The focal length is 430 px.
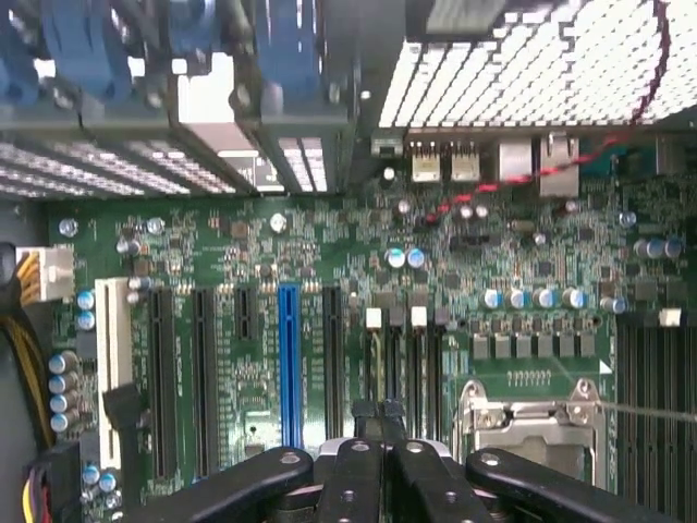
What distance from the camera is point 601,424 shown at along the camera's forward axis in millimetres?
211

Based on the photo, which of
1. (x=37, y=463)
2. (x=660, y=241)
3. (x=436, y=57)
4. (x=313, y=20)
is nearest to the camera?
(x=313, y=20)

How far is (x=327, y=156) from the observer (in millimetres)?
132

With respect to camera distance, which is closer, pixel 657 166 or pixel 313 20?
pixel 313 20

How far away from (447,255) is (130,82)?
6.11 inches

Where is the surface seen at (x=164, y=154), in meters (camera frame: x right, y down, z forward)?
(-0.054, -0.033, 0.126)

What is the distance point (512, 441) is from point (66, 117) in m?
0.217

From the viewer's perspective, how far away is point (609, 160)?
204mm

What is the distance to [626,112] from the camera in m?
0.161

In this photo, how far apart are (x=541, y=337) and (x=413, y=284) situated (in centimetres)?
6.7

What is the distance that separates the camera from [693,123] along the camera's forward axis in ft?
0.559

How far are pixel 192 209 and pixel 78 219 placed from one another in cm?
5.5

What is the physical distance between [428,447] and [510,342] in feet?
0.388

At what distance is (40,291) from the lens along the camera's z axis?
0.602 ft

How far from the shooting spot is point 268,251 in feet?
0.682

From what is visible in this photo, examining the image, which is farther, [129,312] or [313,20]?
[129,312]

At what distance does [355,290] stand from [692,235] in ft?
0.561

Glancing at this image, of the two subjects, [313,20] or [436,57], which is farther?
[436,57]

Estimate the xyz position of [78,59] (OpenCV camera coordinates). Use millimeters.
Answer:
(-54, -41, 85)

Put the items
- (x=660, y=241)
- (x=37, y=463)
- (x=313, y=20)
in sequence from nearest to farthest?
1. (x=313, y=20)
2. (x=37, y=463)
3. (x=660, y=241)

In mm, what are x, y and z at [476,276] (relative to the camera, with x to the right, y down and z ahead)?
(63, 5, 210)

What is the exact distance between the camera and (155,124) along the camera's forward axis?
0.099 m

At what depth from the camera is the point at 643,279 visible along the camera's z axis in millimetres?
212
